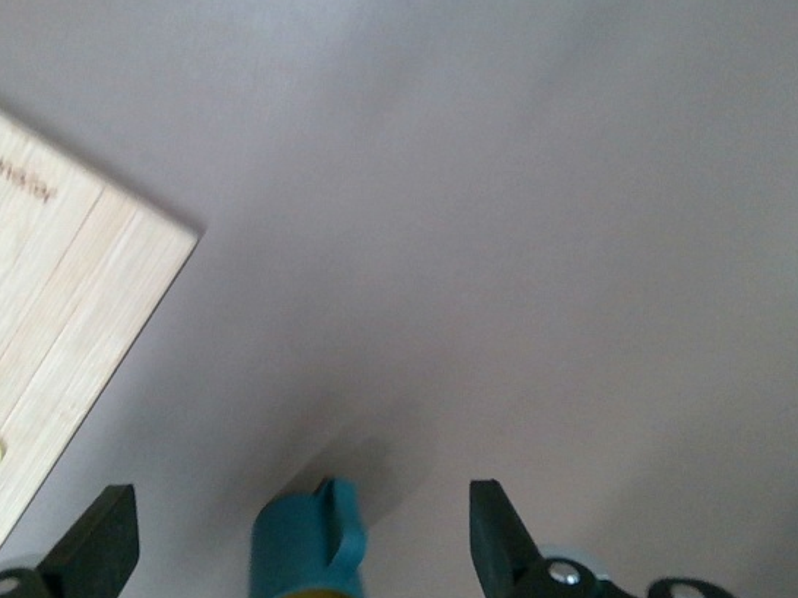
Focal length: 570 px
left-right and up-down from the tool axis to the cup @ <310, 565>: 0.7 centimetres left and 13.0 centimetres down
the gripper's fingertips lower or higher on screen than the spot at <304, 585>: higher
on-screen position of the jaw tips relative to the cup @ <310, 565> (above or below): above
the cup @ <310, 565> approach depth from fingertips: 16.1 centimetres
